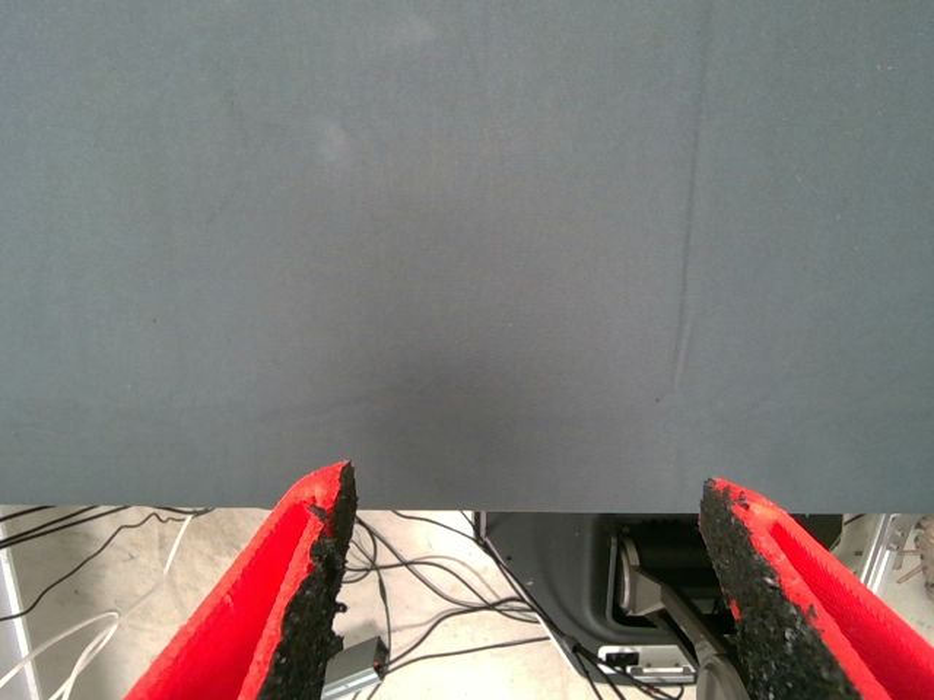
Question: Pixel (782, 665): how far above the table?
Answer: 21.7 cm

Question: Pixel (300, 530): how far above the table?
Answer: 20.4 cm

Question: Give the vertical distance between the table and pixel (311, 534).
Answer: 20.6 cm

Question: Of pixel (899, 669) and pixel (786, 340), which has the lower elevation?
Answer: Pixel (786, 340)

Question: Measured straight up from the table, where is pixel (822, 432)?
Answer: 0.0 cm

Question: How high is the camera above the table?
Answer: 27.6 cm

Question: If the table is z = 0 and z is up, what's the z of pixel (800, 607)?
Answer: 21.8 cm

